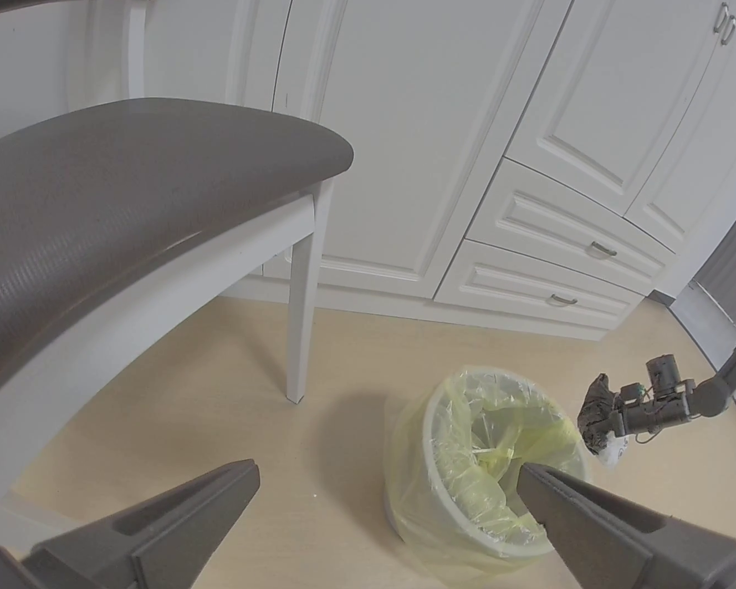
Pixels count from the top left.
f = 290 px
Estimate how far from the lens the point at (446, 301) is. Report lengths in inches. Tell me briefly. Its depth is about 28 inches.
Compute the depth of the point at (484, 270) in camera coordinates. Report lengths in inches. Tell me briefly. About 26 inches.
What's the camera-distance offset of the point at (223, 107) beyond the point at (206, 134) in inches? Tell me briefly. 3 inches behind.
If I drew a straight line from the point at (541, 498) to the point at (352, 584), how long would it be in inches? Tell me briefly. Approximately 17 inches.
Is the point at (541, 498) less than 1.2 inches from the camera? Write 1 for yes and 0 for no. 0
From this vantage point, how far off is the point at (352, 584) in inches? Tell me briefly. It's 11 inches away.
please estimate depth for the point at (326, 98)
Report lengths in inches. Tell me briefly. 16 inches, roughly.
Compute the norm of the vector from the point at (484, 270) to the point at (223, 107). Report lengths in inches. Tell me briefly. Roughly 23 inches.
